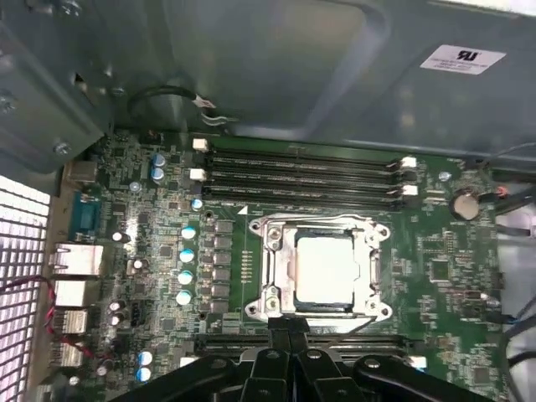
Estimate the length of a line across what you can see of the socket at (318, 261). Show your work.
True size ≈ 7.6 cm
Edge pixels: (318, 325), (319, 215)
Size in pixels = √((319 − 318)² + (325 − 215)²) = 110 px
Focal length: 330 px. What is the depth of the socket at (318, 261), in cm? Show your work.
Distance from the camera = focal length × true size / size in pixels = 330 × 7.6 / 110 = 22.8 cm
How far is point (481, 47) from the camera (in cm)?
13.6
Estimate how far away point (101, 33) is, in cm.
13.5
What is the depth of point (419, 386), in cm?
9.6
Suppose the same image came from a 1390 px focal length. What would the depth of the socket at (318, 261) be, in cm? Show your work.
Distance from the camera = focal length × true size / size in pixels = 1390 × 7.6 / 110 = 96.0 cm
